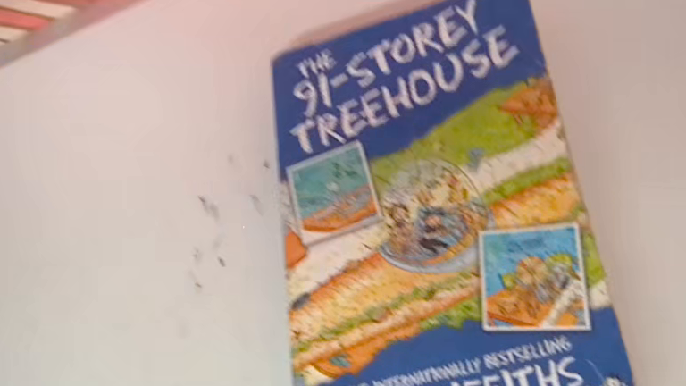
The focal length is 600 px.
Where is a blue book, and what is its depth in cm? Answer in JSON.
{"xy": [461, 368], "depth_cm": 24.7}
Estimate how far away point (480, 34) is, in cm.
30.3
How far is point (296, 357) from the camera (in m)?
0.270
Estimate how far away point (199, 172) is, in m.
0.358
